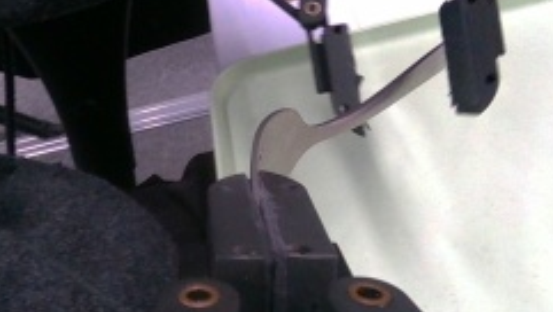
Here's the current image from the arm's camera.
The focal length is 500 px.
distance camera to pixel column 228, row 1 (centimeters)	42.7
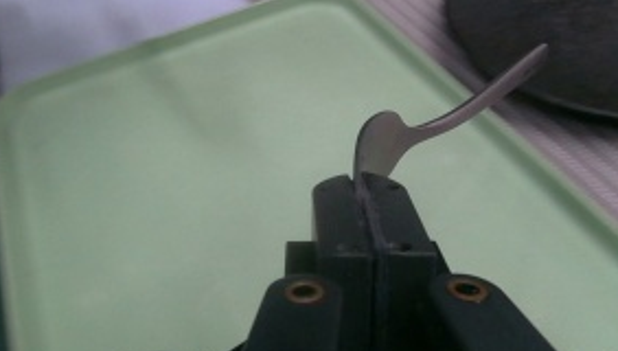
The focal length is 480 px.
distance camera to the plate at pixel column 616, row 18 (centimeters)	33.2
